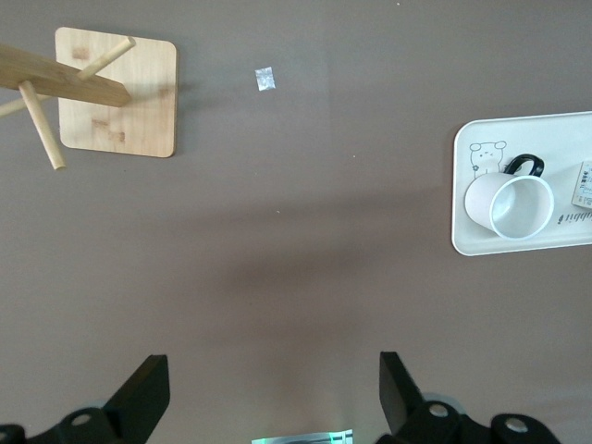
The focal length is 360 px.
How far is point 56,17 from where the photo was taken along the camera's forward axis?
0.484m

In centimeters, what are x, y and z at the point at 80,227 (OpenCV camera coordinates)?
(-34.2, 0.2, 55.5)

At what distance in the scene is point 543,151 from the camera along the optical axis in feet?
1.868

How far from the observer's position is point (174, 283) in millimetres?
586

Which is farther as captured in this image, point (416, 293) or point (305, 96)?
point (416, 293)

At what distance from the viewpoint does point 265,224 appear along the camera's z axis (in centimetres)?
57.1

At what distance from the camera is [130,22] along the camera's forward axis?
0.491m

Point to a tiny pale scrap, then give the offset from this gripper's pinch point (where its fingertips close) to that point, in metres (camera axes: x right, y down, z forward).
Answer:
(265,80), offset (-0.038, -0.273, 0.355)

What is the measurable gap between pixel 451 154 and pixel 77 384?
2.436 ft

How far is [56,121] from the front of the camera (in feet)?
1.692

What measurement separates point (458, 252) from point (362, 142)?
0.249 metres

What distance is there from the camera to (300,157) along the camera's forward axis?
0.549m

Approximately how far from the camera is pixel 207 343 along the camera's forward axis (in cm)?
61.7

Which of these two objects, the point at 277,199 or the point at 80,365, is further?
the point at 80,365

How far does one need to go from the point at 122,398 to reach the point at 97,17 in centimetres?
55.0

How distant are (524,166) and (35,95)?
64.5cm

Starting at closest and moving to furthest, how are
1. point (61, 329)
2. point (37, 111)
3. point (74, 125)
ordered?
point (37, 111), point (74, 125), point (61, 329)

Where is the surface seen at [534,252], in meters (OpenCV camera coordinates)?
(0.405, 0.045, 0.612)
